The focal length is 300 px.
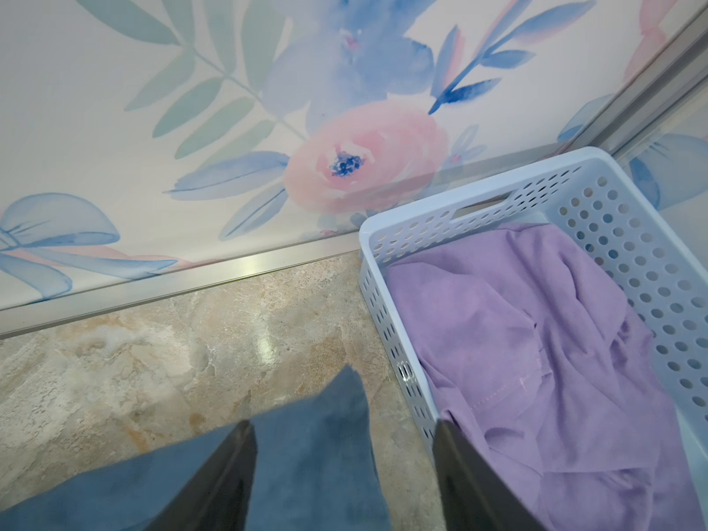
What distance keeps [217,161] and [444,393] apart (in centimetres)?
20.8

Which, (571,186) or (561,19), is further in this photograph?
(571,186)

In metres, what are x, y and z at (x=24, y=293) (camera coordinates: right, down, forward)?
(-0.289, 0.023, 0.256)

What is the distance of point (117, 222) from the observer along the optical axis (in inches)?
8.81

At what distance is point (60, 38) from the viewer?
12.9 cm

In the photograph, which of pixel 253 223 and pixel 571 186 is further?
pixel 571 186

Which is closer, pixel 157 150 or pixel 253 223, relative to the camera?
pixel 157 150

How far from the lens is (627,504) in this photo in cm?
22.8

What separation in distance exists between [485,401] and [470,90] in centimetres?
20.5

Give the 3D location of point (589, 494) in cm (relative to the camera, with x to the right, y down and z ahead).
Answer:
(17.8, 16.2, 22.7)

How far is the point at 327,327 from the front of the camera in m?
0.277

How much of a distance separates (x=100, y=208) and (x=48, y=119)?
0.223 ft

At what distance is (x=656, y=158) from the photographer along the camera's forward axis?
27.1cm

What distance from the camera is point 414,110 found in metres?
0.219

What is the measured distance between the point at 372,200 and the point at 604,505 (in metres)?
0.294

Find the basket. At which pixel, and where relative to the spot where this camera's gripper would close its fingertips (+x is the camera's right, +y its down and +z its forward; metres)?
[462, 206], offset (0.093, -0.097, 0.159)

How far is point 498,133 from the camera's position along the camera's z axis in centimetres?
26.8

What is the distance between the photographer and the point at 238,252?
30.0 centimetres
